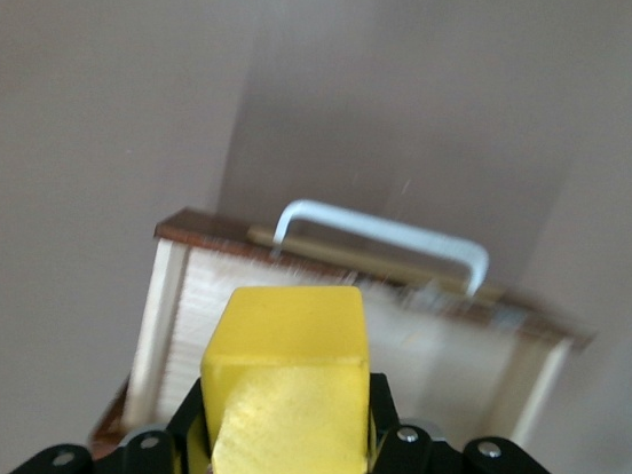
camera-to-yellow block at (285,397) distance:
135 mm.
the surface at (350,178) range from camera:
477 mm.
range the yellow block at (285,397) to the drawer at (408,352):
305 mm.
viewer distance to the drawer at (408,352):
418 mm.
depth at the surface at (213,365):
133 mm.
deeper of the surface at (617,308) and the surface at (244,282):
The surface at (617,308).
